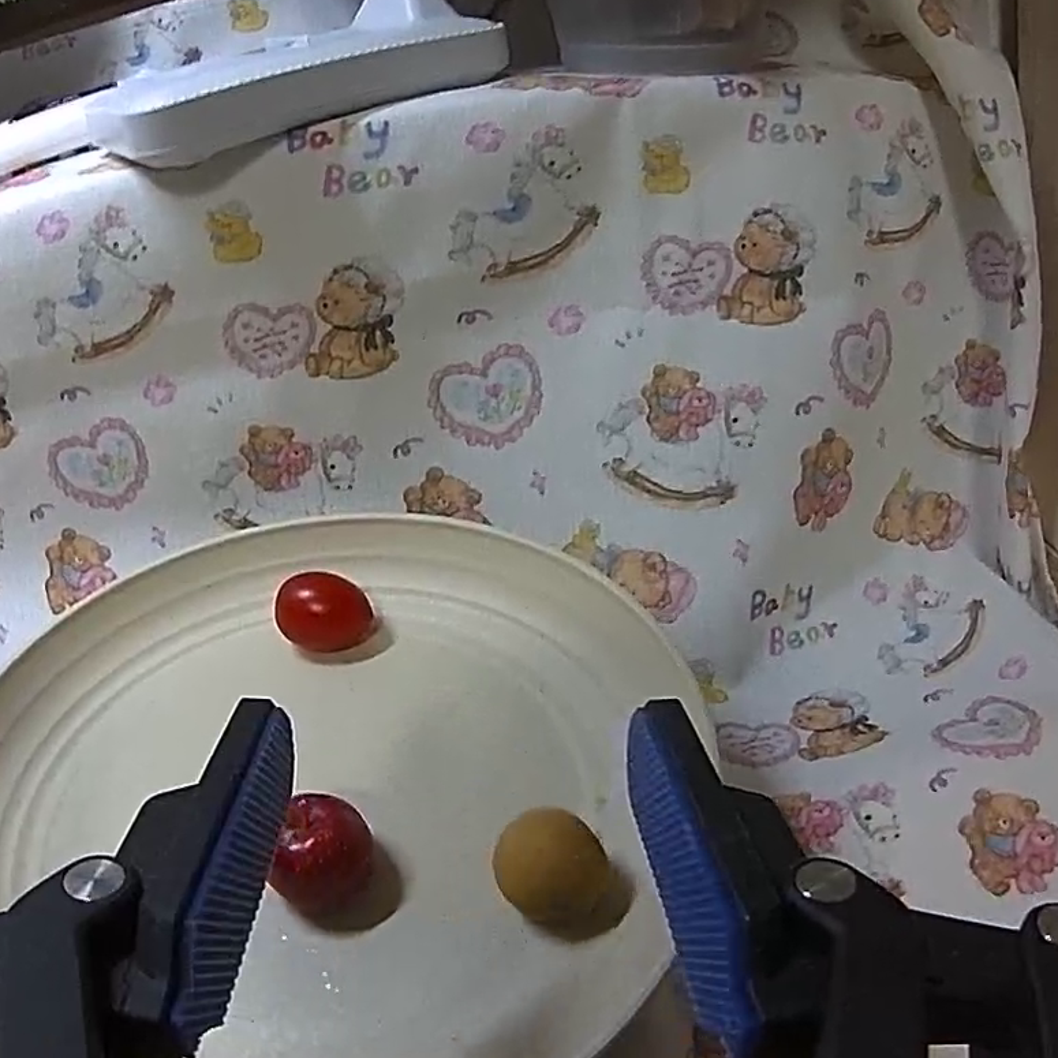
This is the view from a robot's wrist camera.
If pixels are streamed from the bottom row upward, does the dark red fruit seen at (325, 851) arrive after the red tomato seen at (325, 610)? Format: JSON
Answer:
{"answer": "no"}
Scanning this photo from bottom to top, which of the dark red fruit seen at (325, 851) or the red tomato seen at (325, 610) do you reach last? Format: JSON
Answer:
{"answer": "the red tomato"}
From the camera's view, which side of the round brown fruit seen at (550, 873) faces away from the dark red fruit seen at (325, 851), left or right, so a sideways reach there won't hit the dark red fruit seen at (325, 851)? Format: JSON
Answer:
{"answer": "right"}
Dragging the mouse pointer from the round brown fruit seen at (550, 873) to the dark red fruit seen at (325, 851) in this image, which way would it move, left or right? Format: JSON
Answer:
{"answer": "left"}
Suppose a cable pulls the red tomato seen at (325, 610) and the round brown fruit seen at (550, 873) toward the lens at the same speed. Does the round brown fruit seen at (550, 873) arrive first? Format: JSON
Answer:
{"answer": "yes"}
